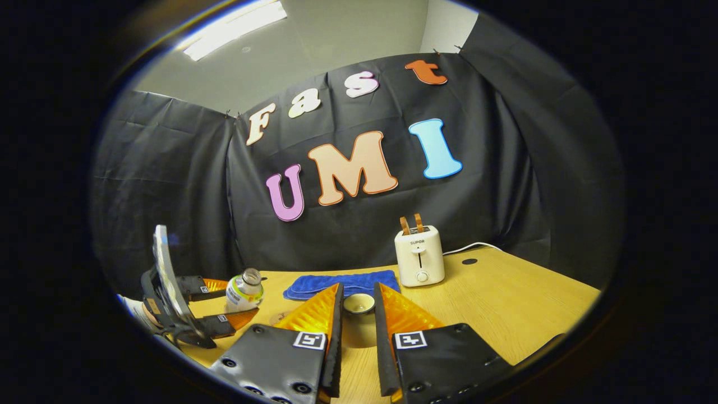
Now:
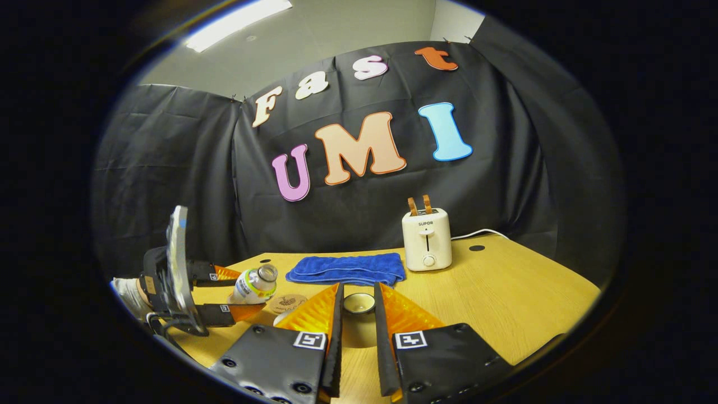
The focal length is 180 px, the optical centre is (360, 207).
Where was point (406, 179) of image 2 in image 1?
[398, 198]
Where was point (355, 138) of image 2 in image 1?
[348, 158]
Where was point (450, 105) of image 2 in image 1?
[439, 121]
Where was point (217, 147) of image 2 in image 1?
[212, 164]
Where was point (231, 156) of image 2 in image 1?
[225, 175]
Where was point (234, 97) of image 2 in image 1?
[228, 113]
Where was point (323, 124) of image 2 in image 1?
[316, 144]
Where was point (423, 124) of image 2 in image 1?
[414, 142]
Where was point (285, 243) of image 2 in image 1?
[281, 262]
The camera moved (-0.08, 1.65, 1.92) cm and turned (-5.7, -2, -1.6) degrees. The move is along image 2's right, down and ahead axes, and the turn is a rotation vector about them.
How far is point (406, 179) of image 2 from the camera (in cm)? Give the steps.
Match in image 1: (398, 198)
Lens distortion: small
Without the rotation = (398, 198) rotated by (5.7, 2, 1.6) degrees = (406, 181)
Shift in y = 181 - 179 = 2 px, too small to triangulate
Depth ≈ 74.1 cm
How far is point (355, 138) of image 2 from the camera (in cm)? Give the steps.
Match in image 1: (348, 158)
Lens distortion: too large to triangulate
Depth ≈ 81.1 cm
